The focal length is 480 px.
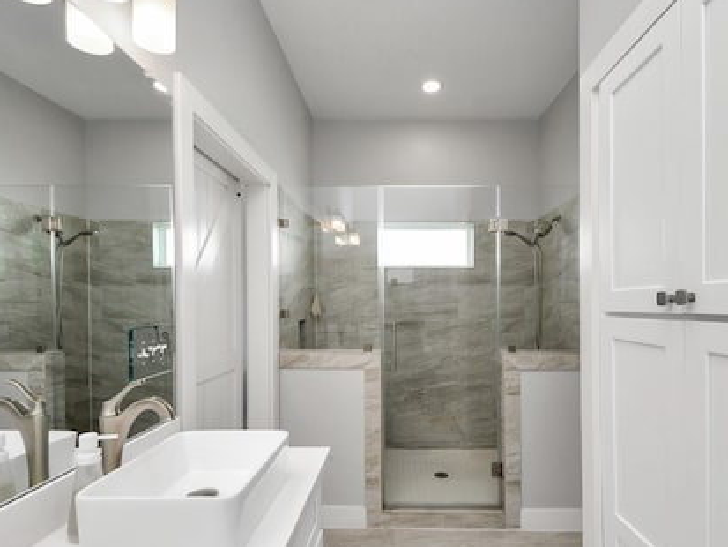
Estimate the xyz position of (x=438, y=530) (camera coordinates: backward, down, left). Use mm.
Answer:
(-2709, 1540, -446)

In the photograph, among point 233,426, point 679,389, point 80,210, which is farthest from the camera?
point 233,426

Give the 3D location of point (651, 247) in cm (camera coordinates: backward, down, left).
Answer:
(-115, -6, -71)

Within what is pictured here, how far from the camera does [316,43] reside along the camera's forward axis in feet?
9.41

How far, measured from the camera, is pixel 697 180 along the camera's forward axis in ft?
3.09

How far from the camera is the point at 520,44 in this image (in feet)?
9.31

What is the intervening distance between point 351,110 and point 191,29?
2145mm

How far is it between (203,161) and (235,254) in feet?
1.85

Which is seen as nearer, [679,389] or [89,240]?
[679,389]

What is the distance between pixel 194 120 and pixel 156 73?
0.26 meters

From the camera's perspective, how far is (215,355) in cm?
228

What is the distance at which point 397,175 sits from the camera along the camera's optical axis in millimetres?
3888

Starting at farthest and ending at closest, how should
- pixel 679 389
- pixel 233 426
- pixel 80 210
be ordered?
1. pixel 233 426
2. pixel 80 210
3. pixel 679 389

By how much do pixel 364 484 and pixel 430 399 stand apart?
0.67 meters

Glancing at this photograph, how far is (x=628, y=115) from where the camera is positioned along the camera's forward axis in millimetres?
1281

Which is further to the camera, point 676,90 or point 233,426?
point 233,426

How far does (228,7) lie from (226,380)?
165 centimetres

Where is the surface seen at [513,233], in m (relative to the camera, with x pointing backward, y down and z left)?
(-3.07, -0.25, -0.98)

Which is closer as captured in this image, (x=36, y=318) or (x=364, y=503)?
(x=36, y=318)

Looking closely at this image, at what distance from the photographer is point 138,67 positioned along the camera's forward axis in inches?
54.4

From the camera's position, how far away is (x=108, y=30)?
1276mm

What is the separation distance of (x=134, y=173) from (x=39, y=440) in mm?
738

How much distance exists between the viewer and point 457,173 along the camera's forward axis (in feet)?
12.8
